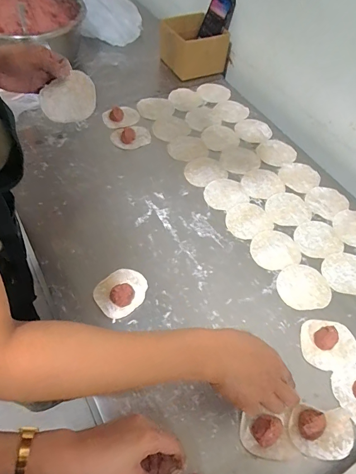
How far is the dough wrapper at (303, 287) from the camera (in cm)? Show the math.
Edge pixels: (276, 288), (330, 288)
True size ≈ 9.0 cm
Size in the image = 330 - 276 = 54 px
Focal length ≈ 350 px
Depth = focal length * true size / size in the image = 350 * 9.0 / 54 = 58.3 cm
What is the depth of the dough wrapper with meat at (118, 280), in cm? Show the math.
Edge pixels: (100, 310), (144, 276)
True size ≈ 8.6 cm
Size in the image = sqrt((144 - 100)^2 + (310 - 276)^2) = 56 px
Depth = focal length * true size / size in the image = 350 * 8.6 / 56 = 53.8 cm
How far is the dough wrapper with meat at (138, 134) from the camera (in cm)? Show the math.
Edge pixels: (111, 142), (150, 134)
True size ≈ 8.6 cm
Size in the image = sqrt((150 - 111)^2 + (142 - 134)^2) = 40 px
Depth = focal length * true size / size in the image = 350 * 8.6 / 40 = 75.2 cm
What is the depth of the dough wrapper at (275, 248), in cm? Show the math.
Edge pixels: (249, 251), (300, 251)
True size ≈ 9.1 cm
Size in the image = 300 - 249 = 51 px
Depth = focal length * true size / size in the image = 350 * 9.1 / 51 = 62.5 cm
